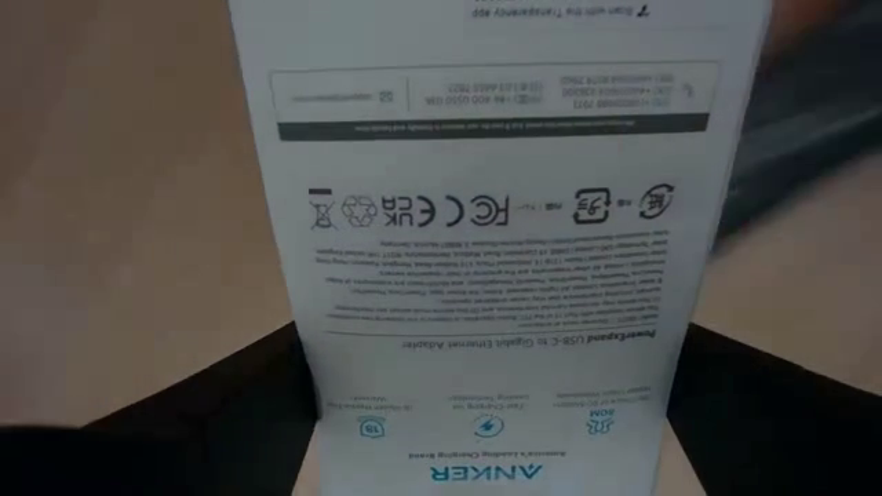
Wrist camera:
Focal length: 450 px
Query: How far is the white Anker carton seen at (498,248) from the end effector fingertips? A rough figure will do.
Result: 4 cm
